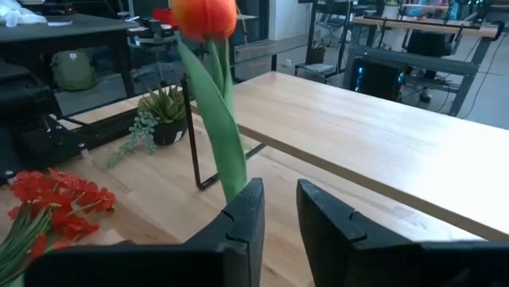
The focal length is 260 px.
Going by the hand-eye camera, the hand must shift toward the orange tulip seen at (205, 17) up.
Lining my fingers up with the vase seen at (169, 134) takes a sideways move of 191 millimeters to the left.
The side of the gripper that the orange tulip seen at (205, 17) is on is the left.
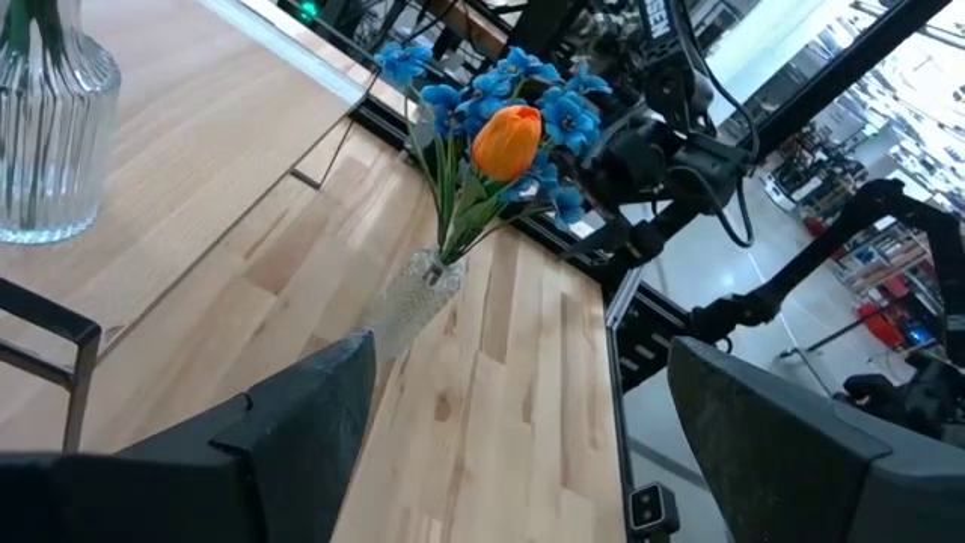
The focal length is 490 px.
Going by the hand-eye camera, the hand must shift toward the orange tulip seen at (507, 138) up.
Lining my fingers up with the vase seen at (424, 287) takes a sideways move of 67 millimeters to the left.
